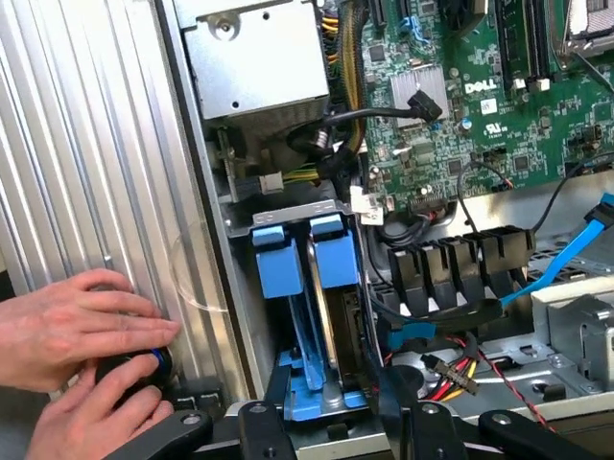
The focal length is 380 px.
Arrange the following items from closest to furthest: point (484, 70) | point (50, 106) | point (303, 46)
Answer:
point (303, 46) < point (484, 70) < point (50, 106)

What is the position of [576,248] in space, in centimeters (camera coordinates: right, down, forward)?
(16.7, 0.9, 23.1)

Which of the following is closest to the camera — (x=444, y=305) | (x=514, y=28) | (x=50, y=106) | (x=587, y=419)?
(x=587, y=419)

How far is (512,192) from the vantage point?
13.89 inches

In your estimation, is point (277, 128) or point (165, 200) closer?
point (277, 128)

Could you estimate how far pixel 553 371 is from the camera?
247 mm

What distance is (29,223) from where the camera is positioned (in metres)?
0.37

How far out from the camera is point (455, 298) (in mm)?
269

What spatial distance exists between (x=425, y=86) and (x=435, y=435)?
11.53 inches

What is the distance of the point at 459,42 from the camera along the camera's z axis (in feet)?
1.04

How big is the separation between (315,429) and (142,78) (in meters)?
0.33

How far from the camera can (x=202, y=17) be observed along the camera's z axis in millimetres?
178

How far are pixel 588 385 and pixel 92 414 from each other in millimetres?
355

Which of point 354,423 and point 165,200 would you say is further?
point 165,200

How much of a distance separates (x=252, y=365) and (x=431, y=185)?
0.743 ft

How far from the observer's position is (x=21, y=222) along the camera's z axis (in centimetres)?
36.7

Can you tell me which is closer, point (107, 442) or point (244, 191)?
point (244, 191)

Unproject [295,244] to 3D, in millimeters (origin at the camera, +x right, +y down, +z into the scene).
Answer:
(-6, 6, 211)

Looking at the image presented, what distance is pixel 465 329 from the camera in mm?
189

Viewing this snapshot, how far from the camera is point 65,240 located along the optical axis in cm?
36.9

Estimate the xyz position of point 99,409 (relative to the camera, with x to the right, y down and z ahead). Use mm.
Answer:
(-169, 143, 304)

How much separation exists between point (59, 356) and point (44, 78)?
25.2 centimetres

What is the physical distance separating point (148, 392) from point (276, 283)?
21.8 cm
